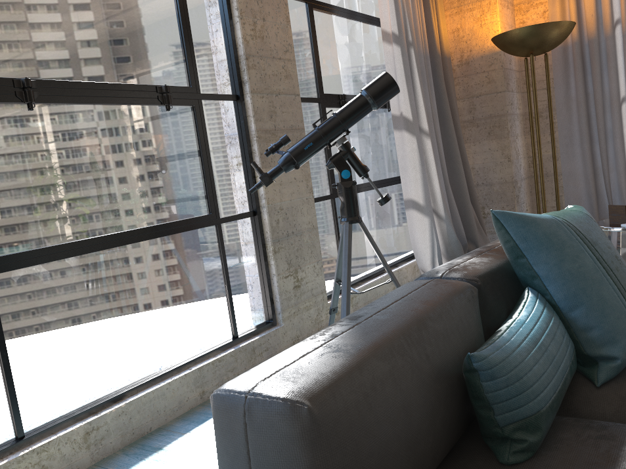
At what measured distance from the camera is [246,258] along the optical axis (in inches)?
123

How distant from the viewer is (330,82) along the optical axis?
12.7 ft

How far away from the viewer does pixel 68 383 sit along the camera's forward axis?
226 cm

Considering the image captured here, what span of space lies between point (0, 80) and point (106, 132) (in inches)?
17.8

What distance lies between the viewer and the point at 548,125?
17.8 ft

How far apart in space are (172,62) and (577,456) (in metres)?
2.36

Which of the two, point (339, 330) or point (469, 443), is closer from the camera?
point (339, 330)

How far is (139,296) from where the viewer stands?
8.35 feet

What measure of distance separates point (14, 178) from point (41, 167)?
11cm

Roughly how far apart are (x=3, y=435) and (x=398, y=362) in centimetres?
164

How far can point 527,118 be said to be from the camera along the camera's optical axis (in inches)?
217

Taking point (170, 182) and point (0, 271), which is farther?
point (170, 182)

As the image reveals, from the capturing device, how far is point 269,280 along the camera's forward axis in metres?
3.23

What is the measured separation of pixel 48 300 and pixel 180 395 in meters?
0.75

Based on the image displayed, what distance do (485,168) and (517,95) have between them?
76cm

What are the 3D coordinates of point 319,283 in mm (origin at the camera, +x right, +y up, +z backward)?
(40, -297, -3549)

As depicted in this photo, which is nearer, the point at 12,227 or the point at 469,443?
the point at 469,443

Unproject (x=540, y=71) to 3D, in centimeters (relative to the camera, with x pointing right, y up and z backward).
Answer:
(211, 151, -539)

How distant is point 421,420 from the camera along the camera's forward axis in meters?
1.08

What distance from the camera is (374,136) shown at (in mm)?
4349

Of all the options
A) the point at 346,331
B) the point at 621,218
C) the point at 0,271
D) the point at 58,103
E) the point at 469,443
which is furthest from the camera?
the point at 621,218

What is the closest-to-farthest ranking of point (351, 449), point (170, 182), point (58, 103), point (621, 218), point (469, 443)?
1. point (351, 449)
2. point (469, 443)
3. point (58, 103)
4. point (621, 218)
5. point (170, 182)

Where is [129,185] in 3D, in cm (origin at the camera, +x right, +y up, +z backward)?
(-79, 21, -253)
